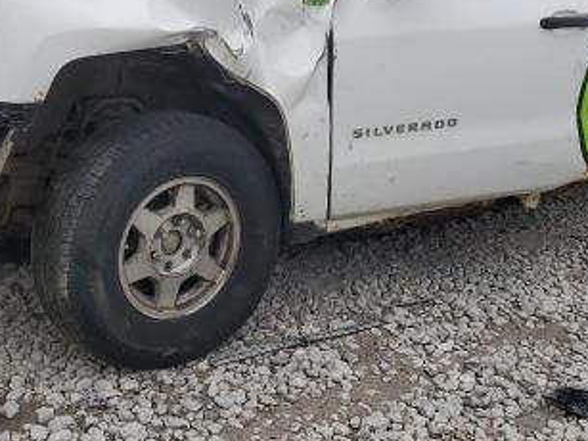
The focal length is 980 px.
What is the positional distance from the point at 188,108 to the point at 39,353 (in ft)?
3.30

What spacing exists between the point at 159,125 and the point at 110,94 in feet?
0.83

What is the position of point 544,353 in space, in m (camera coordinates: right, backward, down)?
(0.98, -3.88, 0.52)

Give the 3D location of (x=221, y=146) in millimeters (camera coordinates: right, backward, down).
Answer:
(-244, -3297, -249)

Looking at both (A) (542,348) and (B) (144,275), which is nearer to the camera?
(B) (144,275)

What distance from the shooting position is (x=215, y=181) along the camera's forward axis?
330 cm

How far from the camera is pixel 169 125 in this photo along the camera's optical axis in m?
3.23

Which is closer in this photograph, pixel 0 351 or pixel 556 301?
pixel 0 351

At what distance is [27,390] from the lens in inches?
130

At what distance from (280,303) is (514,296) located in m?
1.07

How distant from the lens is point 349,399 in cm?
345

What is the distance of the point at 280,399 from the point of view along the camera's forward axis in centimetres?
341

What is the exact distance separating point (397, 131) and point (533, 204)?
1053 mm

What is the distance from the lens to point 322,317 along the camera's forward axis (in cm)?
398

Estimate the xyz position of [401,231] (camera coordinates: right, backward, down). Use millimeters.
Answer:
(526, -4826, 49)

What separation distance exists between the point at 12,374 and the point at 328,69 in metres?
1.49

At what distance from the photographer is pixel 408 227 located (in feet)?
14.5

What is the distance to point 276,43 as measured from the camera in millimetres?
3301

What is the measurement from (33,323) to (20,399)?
47 centimetres

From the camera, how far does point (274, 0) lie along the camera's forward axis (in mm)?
3262

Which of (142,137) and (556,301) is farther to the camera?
(556,301)
